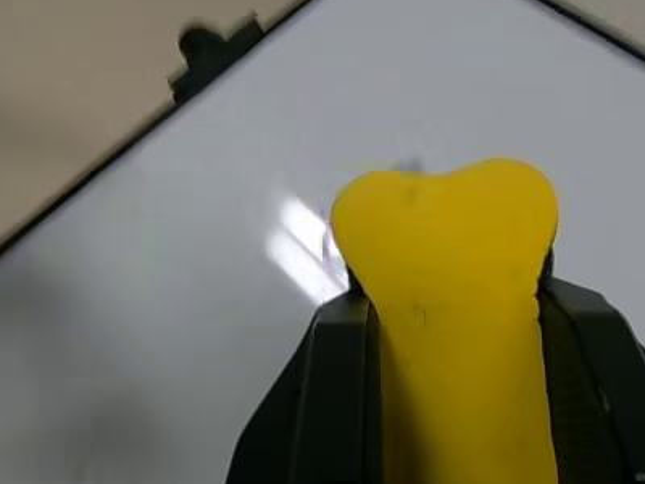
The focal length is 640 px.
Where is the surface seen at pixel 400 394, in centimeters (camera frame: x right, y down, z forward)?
(1.1, 2.2, 8.9)

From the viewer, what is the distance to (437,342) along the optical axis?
91 mm

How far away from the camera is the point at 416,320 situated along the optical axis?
0.093m

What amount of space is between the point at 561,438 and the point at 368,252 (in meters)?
0.039

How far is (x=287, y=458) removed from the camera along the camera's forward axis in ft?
0.212

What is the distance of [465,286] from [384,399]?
20mm

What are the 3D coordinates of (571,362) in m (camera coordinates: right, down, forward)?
(0.031, 0.015, 0.075)

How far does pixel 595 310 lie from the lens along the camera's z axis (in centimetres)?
8.0

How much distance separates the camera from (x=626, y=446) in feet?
0.196

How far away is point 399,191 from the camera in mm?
103

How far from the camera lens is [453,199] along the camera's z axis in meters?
0.100

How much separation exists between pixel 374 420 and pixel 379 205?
0.040 m

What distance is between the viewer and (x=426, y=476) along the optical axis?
85 mm

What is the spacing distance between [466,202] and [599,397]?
42 millimetres

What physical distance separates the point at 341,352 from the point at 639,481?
3.6 centimetres

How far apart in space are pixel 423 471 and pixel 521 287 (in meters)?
0.030

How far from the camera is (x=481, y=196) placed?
100 mm

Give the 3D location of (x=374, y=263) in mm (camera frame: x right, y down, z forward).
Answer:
(8, 3, 98)
